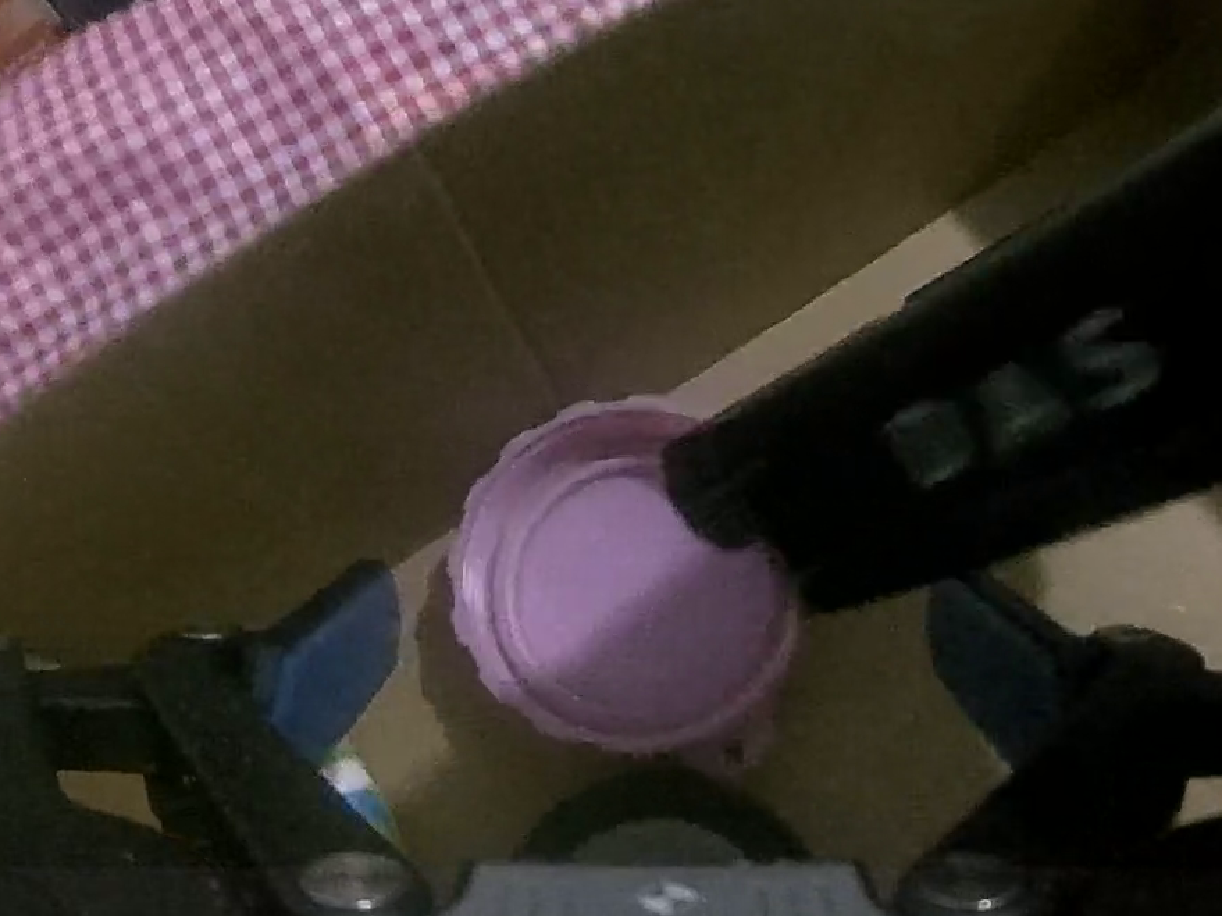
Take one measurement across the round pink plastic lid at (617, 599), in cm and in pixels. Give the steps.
True size ~ 7.4 cm
Edge pixels: (520, 435), (704, 747)
Size in the image = sqrt((704 - 520)**2 + (747 - 435)**2) = 362 px
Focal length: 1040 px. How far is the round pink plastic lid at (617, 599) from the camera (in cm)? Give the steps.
Depth = focal length * true size / size in the image = 1040 * 7.4 / 362 = 21.3 cm
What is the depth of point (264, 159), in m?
0.29
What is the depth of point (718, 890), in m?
0.06
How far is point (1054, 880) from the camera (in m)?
0.06
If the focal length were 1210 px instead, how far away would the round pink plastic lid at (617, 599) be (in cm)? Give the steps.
Depth = focal length * true size / size in the image = 1210 * 7.4 / 362 = 24.7 cm
